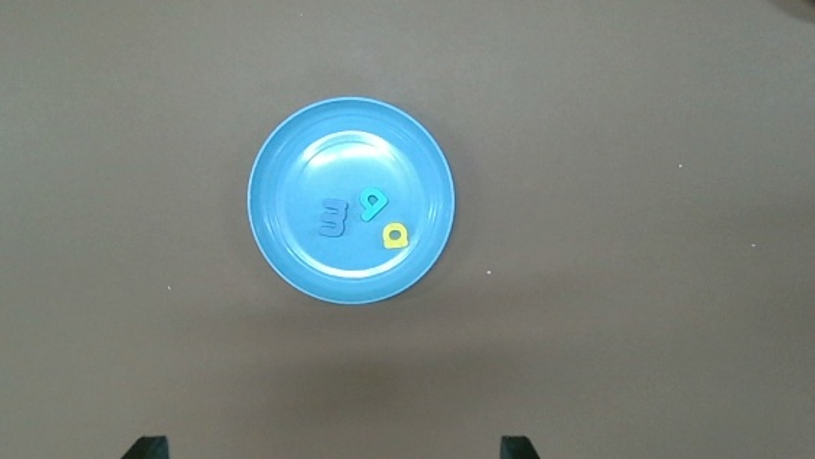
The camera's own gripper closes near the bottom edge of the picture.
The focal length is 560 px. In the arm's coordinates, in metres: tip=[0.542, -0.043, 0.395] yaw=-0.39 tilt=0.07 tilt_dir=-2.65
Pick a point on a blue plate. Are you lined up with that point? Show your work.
Blue plate: pixel (349, 183)
Going straight down, the gripper lands at: (379, 243)
Offset right in the image ≈ -0.028 m
Offset up in the image ≈ 0.060 m
Image right, in the arm's axes = (cos(yaw), sin(yaw)) = (cos(-0.39), sin(-0.39)) = (0.925, -0.380)
Image up, in the arm's axes = (-sin(yaw), cos(yaw)) = (0.380, 0.925)
Move = offset right × image right + offset up × image up = -0.028 × (0.925, -0.380) + 0.060 × (0.380, 0.925) = (-0.003, 0.066) m
New position = tip + move = (0.542, -0.043) + (-0.003, 0.066) = (0.539, 0.023) m
Distance to move = √((-0.003)² + 0.066²) = 0.066 m
Lined up (within 0.02 m)? 0.066 ≥ 0.02, so no
